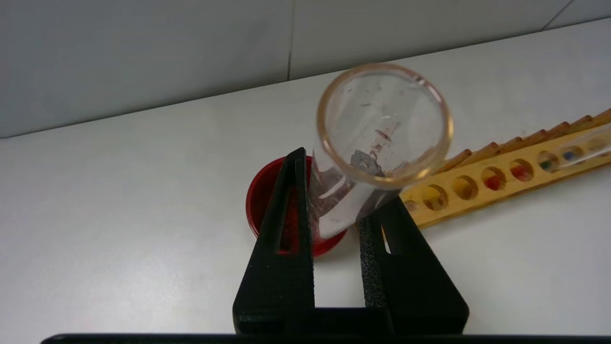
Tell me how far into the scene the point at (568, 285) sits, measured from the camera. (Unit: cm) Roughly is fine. about 32 centimeters
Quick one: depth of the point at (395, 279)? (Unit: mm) about 75 millimeters
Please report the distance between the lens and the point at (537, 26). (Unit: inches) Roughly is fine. about 18 inches
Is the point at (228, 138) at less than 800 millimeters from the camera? yes
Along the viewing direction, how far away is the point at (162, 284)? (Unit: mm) about 289 millimeters
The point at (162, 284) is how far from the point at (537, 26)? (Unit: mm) about 595 millimeters
